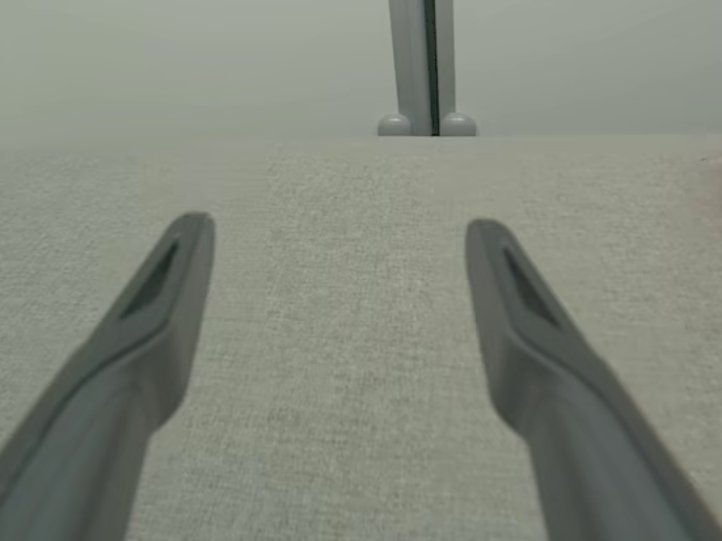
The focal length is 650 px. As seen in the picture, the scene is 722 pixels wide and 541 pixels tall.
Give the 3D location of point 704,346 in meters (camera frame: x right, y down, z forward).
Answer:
(0.128, 0.028, 0.244)

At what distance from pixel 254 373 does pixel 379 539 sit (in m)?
0.08

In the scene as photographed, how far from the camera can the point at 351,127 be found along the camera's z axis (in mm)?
728

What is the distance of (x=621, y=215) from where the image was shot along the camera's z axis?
315 millimetres

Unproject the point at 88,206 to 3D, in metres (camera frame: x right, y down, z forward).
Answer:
(-0.165, -0.039, 0.380)

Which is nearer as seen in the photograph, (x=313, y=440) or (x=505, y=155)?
(x=313, y=440)

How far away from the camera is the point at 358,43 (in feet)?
2.18

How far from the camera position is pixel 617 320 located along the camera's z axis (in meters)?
0.26

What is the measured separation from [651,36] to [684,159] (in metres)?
0.30

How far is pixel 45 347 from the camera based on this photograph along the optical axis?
0.915 ft

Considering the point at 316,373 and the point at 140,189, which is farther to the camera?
the point at 140,189

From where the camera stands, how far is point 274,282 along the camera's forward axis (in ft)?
0.98

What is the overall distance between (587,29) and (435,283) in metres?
0.45

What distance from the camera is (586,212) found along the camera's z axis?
32.0 centimetres

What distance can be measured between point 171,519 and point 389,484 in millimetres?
71

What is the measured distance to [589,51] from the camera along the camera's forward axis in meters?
0.62

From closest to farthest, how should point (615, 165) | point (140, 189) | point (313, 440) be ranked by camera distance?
point (313, 440), point (615, 165), point (140, 189)

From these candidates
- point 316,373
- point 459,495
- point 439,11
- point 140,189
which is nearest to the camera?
point 459,495

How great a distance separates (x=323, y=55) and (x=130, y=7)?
0.747ft

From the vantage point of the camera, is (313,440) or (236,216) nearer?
(313,440)

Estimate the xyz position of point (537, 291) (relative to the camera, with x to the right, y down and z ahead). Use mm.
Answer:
(25, 3, 93)

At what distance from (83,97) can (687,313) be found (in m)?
0.74

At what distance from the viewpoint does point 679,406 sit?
22.5 centimetres
